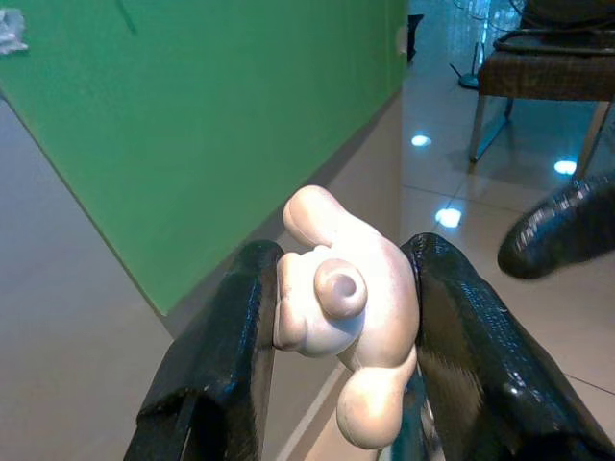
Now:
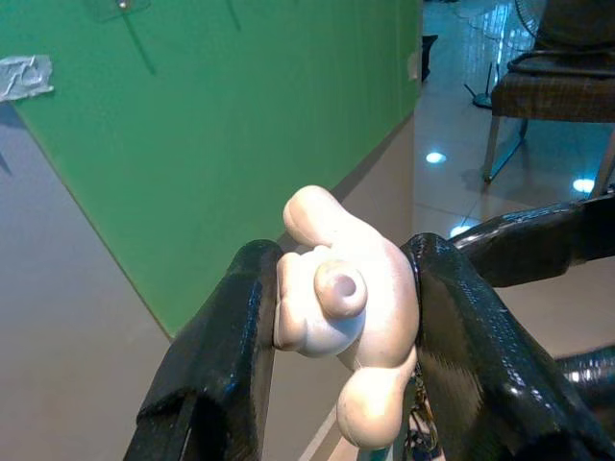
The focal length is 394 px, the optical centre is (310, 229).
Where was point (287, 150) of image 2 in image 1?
[277, 123]
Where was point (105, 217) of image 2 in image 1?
[89, 190]
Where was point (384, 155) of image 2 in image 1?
[373, 132]
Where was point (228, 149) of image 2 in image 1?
[216, 120]
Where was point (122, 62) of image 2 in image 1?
[102, 23]
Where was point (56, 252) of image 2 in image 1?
[38, 226]
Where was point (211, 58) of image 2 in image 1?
[197, 22]
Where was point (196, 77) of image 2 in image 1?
[182, 42]
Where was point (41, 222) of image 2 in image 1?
[21, 194]
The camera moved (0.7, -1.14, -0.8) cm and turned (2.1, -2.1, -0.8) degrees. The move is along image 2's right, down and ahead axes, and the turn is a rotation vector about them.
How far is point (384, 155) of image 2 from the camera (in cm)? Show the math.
In image 1: (373, 132)
Lens distortion: small
Without the rotation = (373, 132) rotated by (-2.1, 2.1, 0.8) degrees = (389, 148)
Disparity in y = 148 - 155 = -7 px, too small to triangulate
Depth ≈ 73.4 cm
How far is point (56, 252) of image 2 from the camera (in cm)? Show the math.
In image 1: (38, 226)
Lens distortion: small
Without the rotation = (38, 226) rotated by (-2.1, 2.1, 0.8) degrees = (59, 237)
Disparity in y = 237 - 252 = -15 px
Pixels from centre = 237 - 229 = 8 px
Depth = (focal length × move down - pixels from centre × move ahead) / disparity = (394 × (-1.14) - 8 × (-0.8)) / (-15) = (-449.16 - (-6.4)) / (-15) = -442.76 / (-15) = 29.5 cm
